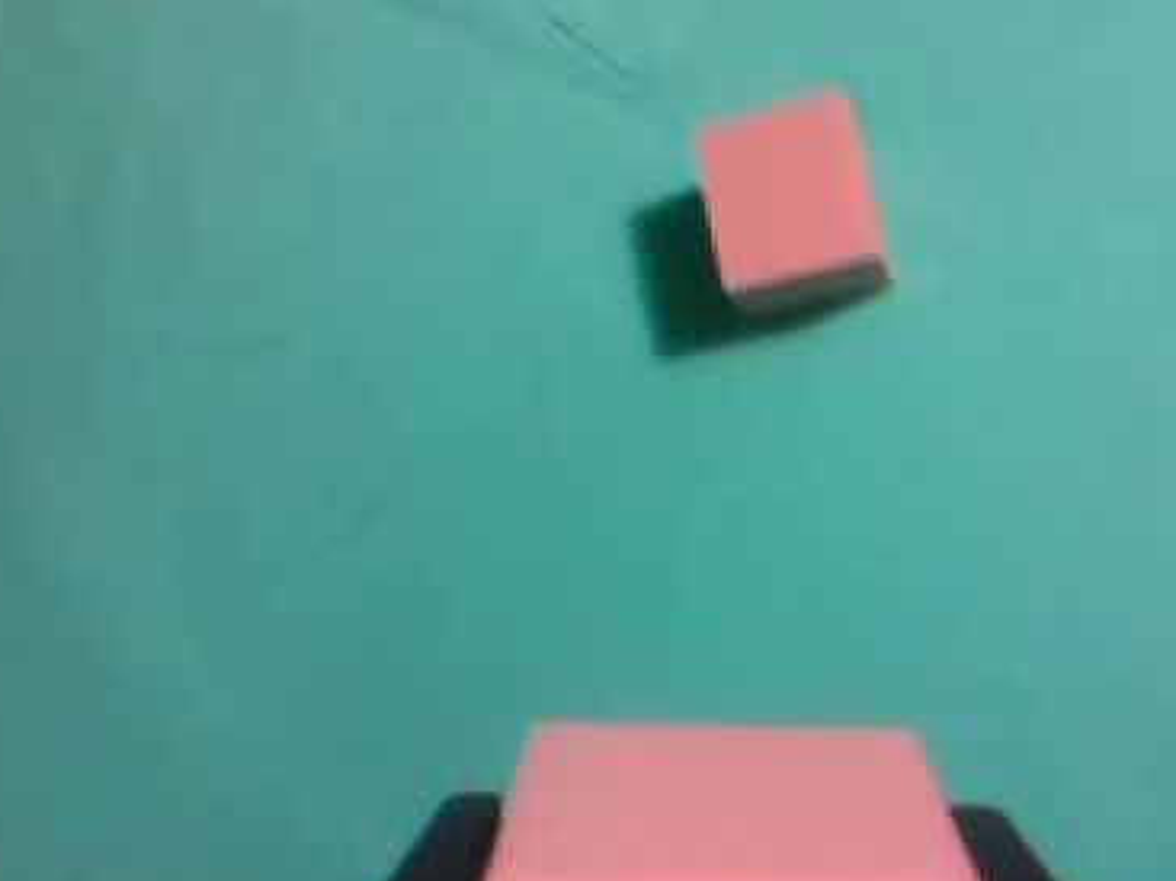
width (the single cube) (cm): 3.0
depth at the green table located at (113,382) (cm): 33.6
